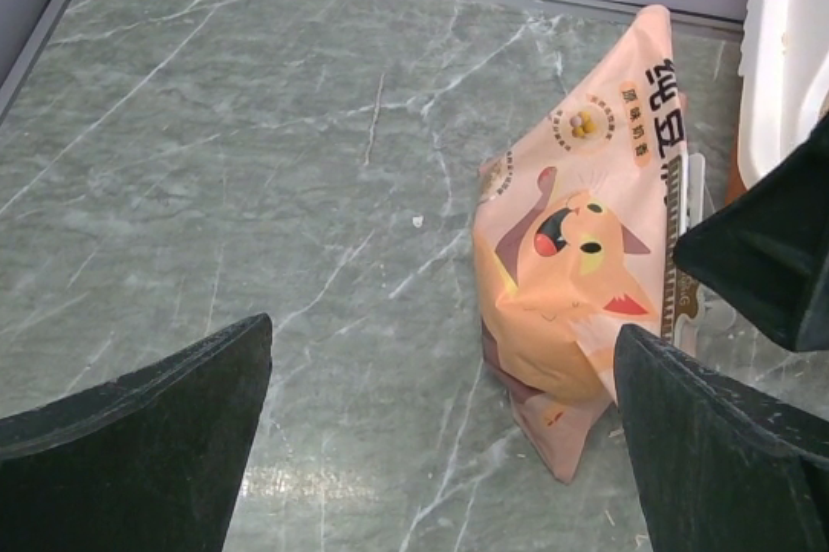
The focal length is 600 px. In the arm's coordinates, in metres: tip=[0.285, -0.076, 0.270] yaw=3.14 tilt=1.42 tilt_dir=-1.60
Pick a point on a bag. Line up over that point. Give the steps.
Bag: at (581, 204)
Going straight down, the gripper lands at: (383, 500)
Gap right in the picture ≈ 0.102 m
Gap up in the picture ≈ 0.158 m
Picture right, in the arm's axes = (cos(yaw), sin(yaw)) = (cos(3.14), sin(3.14)) = (-1.000, 0.002)
Picture up, in the arm's axes = (-sin(yaw), cos(yaw)) = (-0.002, -1.000)
Move = gap right * picture right + gap up * picture up = 0.102 * (-1.000, 0.002) + 0.158 * (-0.002, -1.000) = (-0.102, -0.158) m
New position = tip + move = (0.285, -0.076) + (-0.102, -0.158) = (0.183, -0.234) m
Length of the move = sqrt((-0.102)^2 + (-0.158)^2) = 0.188 m
Lined up before the move (within 0.02 m)? 0.188 >= 0.02, so no
